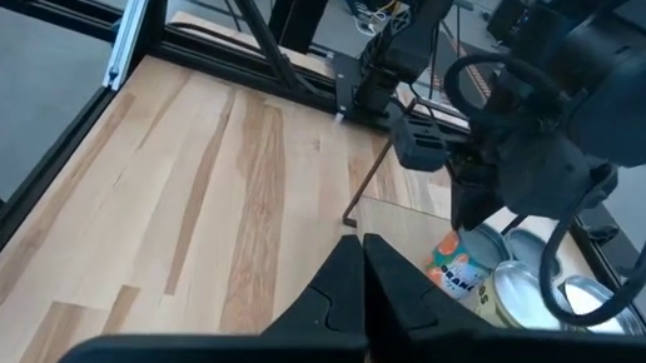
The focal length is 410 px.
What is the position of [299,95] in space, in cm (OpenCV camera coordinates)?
(-3.8, -13.7, 65.6)

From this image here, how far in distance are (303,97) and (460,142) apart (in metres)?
0.374

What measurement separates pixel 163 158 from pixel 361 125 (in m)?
0.332

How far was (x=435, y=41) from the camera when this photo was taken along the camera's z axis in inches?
22.90

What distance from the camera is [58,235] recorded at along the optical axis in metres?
0.351

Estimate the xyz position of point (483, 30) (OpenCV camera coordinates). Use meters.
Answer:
(1.921, -1.804, 4.916)

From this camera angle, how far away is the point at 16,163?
1325 millimetres

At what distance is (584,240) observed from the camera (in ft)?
2.159

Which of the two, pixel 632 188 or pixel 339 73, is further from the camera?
pixel 632 188

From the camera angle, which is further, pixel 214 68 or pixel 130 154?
pixel 214 68

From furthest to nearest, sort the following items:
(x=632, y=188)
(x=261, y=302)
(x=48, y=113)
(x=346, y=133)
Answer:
(x=632, y=188) > (x=48, y=113) > (x=346, y=133) > (x=261, y=302)

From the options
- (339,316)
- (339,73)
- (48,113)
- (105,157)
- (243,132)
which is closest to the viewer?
(339,316)

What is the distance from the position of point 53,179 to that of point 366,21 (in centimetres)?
350.9

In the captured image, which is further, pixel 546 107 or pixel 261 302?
pixel 261 302

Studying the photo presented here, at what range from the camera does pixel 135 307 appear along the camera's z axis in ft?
1.085

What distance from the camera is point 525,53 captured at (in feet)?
0.922

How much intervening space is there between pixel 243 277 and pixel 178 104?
0.914ft

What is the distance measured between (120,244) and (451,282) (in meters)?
0.316

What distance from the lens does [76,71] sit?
1768mm

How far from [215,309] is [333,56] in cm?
57.5

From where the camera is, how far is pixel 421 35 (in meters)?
0.573

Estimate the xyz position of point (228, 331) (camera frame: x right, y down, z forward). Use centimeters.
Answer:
(-8.1, 12.8, 34.6)

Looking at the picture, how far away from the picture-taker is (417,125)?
331 mm
